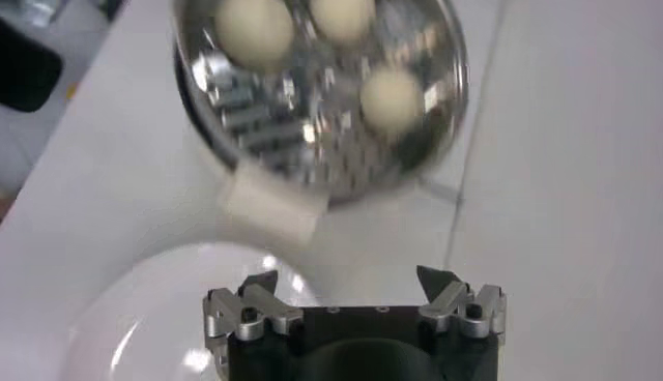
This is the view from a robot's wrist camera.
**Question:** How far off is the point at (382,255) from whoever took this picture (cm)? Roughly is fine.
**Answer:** The point at (382,255) sits about 55 centimetres away.

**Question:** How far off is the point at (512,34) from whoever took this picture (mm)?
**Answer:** 710 millimetres from the camera.

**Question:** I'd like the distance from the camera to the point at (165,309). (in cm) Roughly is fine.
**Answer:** About 42 centimetres.

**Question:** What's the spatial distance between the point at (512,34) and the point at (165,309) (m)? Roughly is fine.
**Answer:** 0.81 metres

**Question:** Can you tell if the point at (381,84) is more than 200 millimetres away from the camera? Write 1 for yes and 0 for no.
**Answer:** 1

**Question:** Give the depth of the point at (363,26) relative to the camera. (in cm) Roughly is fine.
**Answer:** I'd estimate 39 centimetres.

